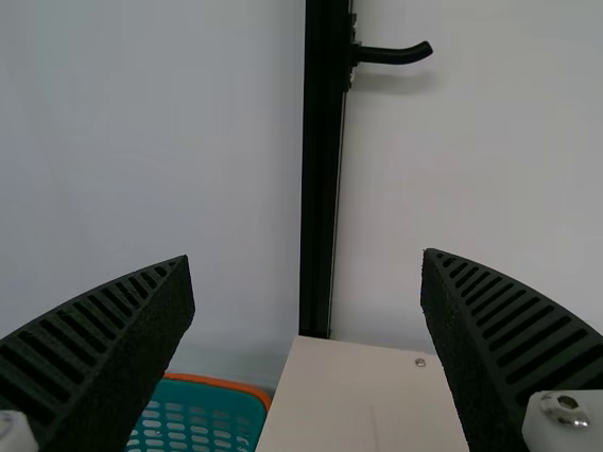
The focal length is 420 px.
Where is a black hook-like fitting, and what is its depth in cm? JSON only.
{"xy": [393, 53], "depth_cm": 40.6}
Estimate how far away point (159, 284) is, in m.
0.109
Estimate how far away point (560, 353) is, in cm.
8.3
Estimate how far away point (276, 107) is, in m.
0.465
